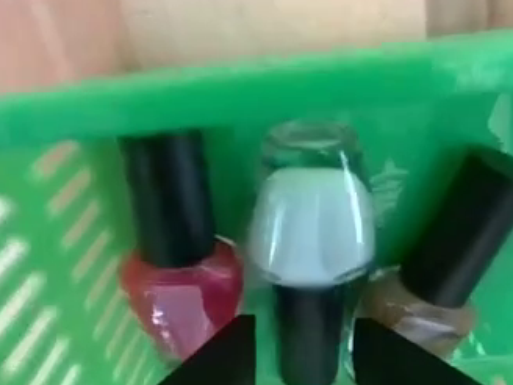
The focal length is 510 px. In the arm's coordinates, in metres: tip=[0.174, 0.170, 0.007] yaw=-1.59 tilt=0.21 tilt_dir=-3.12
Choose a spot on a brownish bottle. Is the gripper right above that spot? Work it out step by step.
Brownish bottle: at (429, 305)
Where the gripper would land: (305, 325)
Error right in the picture ≈ 0.027 m
Error up in the picture ≈ 0.004 m
Picture right, in the arm's axes = (cos(yaw), sin(yaw)) = (cos(-1.59), sin(-1.59)) = (-0.019, -1.000)
Picture up, in the arm's axes = (-sin(yaw), cos(yaw)) = (1.000, -0.019)
Move = error right · picture right + error up · picture up = 0.027 · (-0.019, -1.000) + 0.004 · (1.000, -0.019) = (0.003, -0.027) m
Target = tip + move = (0.174, 0.170) + (0.003, -0.027) = (0.177, 0.143) m
Distance to move = √(0.003² + (-0.027)²) = 0.027 m
Lined up (within 0.02 m)? 0.027 ≥ 0.02, so no
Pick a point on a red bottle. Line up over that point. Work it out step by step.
Red bottle: at (179, 287)
Where the gripper would land: (305, 325)
Error right in the picture ≈ -0.027 m
Error up in the picture ≈ 0.010 m
Picture right, in the arm's axes = (cos(yaw), sin(yaw)) = (cos(-1.59), sin(-1.59)) = (-0.019, -1.000)
Picture up, in the arm's axes = (-sin(yaw), cos(yaw)) = (1.000, -0.019)
Move = error right · picture right + error up · picture up = -0.027 · (-0.019, -1.000) + 0.010 · (1.000, -0.019) = (0.011, 0.027) m
Target = tip + move = (0.174, 0.170) + (0.011, 0.027) = (0.185, 0.197) m
Distance to move = √(0.011² + 0.027²) = 0.029 m
Lined up before the move (within 0.02 m)? 0.029 ≥ 0.02, so no
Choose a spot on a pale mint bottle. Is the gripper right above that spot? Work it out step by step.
Pale mint bottle: at (310, 229)
Where the gripper would land: (305, 325)
Error right in the picture ≈ -0.001 m
Error up in the picture ≈ 0.026 m
Picture right, in the arm's axes = (cos(yaw), sin(yaw)) = (cos(-1.59), sin(-1.59)) = (-0.019, -1.000)
Picture up, in the arm's axes = (-sin(yaw), cos(yaw)) = (1.000, -0.019)
Move = error right · picture right + error up · picture up = -0.001 · (-0.019, -1.000) + 0.026 · (1.000, -0.019) = (0.026, 0.001) m
Target = tip + move = (0.174, 0.170) + (0.026, 0.001) = (0.200, 0.171) m
Distance to move = √(0.026² + 0.001²) = 0.026 m
Lined up (within 0.02 m)? 0.026 ≥ 0.02, so no
